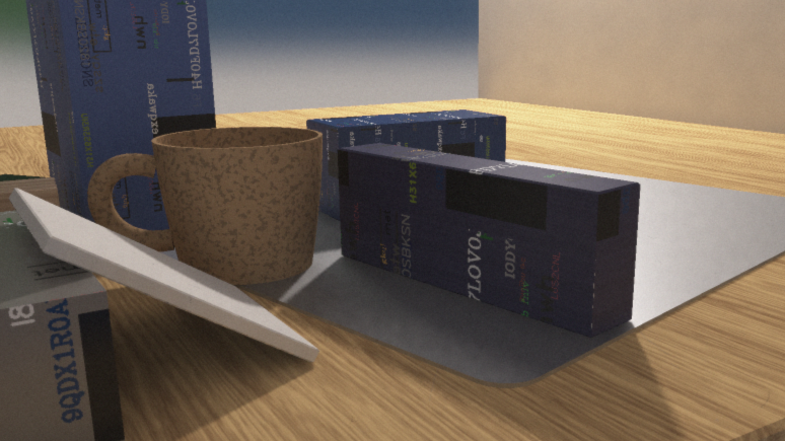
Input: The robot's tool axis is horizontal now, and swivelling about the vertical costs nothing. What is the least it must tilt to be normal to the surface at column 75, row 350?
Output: approximately 0°
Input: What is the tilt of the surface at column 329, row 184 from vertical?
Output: approximately 0°
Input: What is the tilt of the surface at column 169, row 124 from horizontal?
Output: approximately 90°
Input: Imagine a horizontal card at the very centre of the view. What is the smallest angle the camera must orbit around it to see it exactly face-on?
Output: approximately 76°
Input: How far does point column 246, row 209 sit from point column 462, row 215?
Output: approximately 9.1 cm
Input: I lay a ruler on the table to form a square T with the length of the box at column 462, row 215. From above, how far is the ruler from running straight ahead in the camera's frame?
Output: approximately 50°
